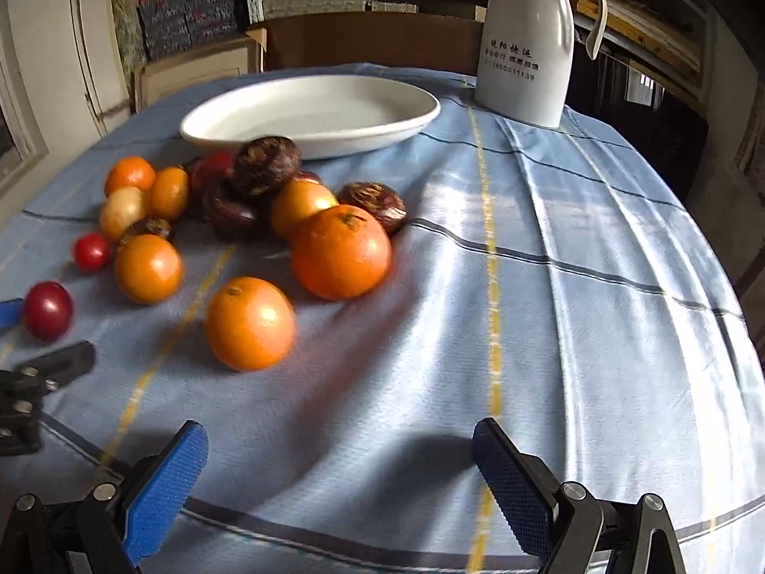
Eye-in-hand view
Operator: what's the camera-frame offset from the white oval plate at pixel column 332, row 114 to the small orange at pixel column 249, row 324 (left/right, up/down, forward/back)? (Unit: cm) Roughly is fine. Use signs: + is right and up and forward.
Robot: [-2, -24, -19]
Operator: Is the small orange at pixel column 249, row 324 narrow enough to grasp if the fingers open to 1 centimetre?
Robot: no
